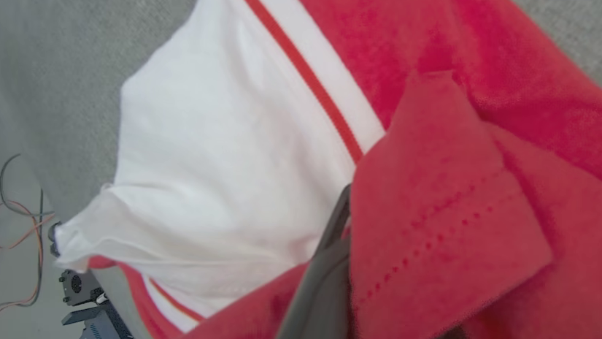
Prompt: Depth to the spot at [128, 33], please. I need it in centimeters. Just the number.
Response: 16.8

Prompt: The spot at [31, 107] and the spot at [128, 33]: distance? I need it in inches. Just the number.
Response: 4.2

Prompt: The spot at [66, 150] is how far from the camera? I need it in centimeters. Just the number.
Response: 20.8

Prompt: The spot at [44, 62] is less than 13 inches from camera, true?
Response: Yes.

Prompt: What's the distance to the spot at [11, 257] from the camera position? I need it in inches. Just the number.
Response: 36.2

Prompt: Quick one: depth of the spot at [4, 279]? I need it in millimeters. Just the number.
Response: 938

